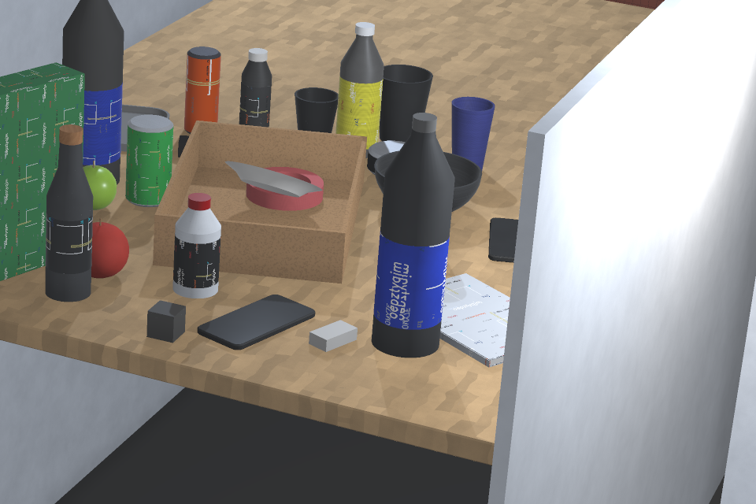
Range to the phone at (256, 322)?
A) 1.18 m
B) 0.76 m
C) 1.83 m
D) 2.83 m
D)
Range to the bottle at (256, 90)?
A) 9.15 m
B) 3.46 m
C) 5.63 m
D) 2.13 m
B)
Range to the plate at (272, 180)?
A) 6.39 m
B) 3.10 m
B)
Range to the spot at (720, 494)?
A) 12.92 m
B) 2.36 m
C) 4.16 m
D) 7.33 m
C)
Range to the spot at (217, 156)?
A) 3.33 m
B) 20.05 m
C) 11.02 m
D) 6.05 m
A)
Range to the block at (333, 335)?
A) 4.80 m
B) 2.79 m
B)
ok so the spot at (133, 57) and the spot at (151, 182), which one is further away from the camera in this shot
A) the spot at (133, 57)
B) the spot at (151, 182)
A)
